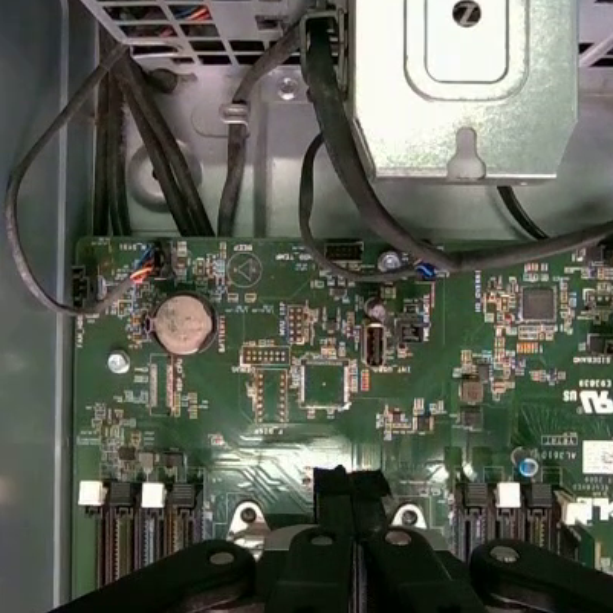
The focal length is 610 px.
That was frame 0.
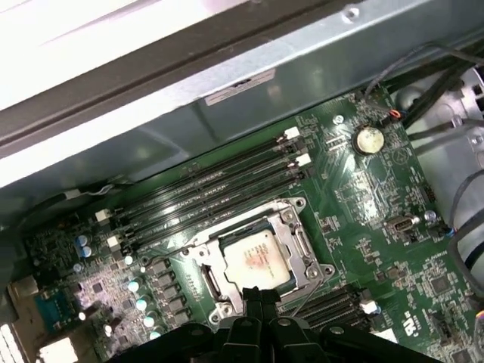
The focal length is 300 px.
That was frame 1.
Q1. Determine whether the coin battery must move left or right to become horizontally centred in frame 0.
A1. right

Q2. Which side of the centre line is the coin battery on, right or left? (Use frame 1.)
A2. right

